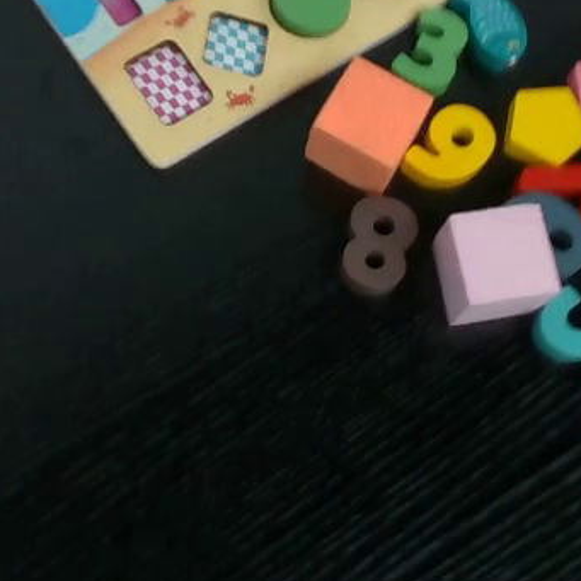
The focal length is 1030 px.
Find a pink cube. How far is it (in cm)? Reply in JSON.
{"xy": [491, 254], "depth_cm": 39.5}
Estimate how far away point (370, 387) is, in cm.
40.5
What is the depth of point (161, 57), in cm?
45.3
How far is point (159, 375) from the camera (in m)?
0.401
